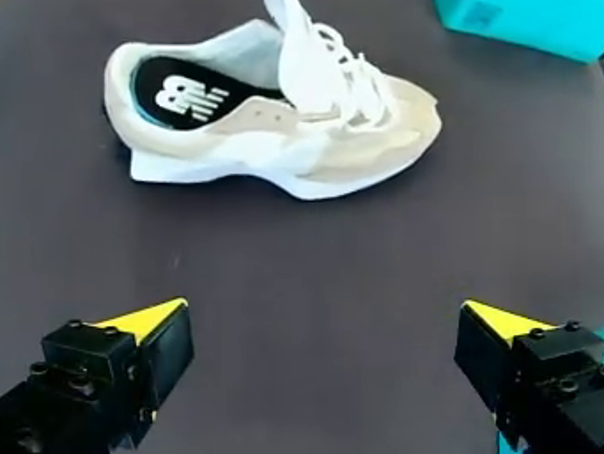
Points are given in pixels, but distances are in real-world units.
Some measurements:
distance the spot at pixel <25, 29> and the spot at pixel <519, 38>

667 millimetres

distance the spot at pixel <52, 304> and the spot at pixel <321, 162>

276 millimetres

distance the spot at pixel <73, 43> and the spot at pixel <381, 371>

473 millimetres

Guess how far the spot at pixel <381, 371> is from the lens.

310 millimetres

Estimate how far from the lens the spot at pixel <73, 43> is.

334 millimetres

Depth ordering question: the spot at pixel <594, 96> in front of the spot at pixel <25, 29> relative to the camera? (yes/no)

No

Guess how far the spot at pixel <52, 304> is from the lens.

283 millimetres

